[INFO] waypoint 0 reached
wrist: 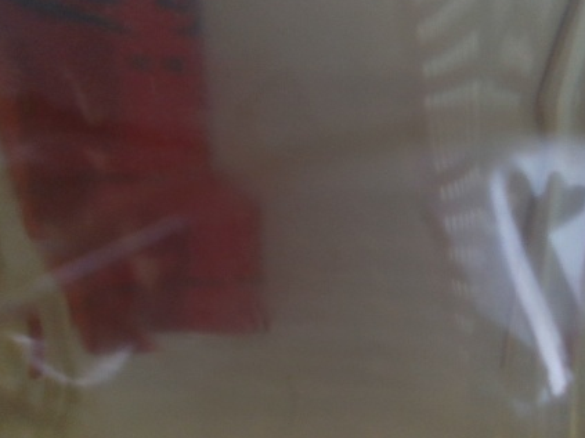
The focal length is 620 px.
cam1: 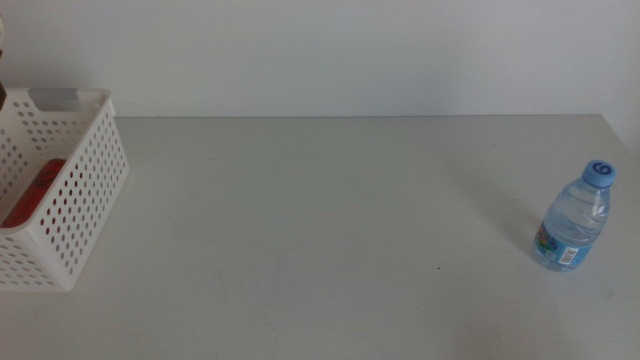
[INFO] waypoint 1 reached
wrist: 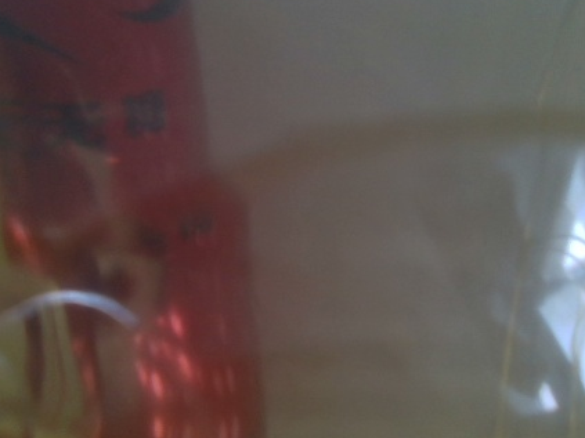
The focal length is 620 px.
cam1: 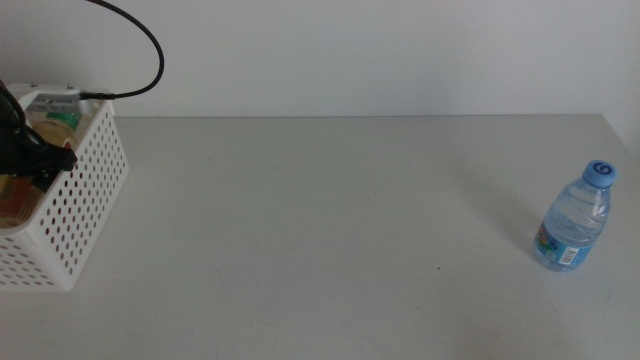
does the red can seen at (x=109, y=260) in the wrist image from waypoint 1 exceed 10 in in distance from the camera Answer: nope
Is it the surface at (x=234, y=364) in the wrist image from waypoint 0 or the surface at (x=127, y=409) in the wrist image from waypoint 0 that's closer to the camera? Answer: surface at (x=127, y=409) in the wrist image from waypoint 0
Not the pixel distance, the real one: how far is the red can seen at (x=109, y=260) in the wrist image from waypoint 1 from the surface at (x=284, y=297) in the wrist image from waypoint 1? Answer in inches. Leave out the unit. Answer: 2.3
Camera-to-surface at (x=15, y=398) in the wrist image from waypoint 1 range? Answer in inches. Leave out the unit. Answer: 7.1
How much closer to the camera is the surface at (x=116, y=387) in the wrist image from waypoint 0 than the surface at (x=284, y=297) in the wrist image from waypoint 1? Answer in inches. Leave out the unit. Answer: 4.4
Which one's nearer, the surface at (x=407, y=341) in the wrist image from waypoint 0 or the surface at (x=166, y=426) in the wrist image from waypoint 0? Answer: surface at (x=166, y=426) in the wrist image from waypoint 0
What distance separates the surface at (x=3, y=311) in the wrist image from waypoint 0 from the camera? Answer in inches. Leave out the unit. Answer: 8.2
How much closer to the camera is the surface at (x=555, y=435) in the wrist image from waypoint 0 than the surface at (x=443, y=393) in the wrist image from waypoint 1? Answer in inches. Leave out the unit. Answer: 4.6
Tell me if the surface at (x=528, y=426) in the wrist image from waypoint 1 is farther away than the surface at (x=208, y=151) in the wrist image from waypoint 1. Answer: nope
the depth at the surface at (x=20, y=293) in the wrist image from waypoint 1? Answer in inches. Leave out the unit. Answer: 7.7
